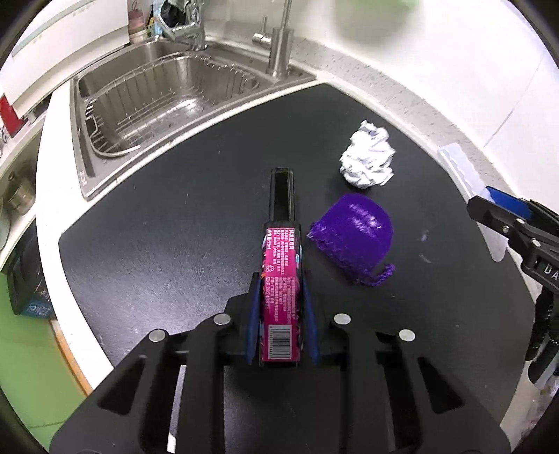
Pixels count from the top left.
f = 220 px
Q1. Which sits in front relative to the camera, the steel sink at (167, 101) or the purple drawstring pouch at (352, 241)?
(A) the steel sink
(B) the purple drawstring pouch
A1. B

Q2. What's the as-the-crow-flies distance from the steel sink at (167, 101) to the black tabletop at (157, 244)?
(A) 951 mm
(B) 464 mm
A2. B

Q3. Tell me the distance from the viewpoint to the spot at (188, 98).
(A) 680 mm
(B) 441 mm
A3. B

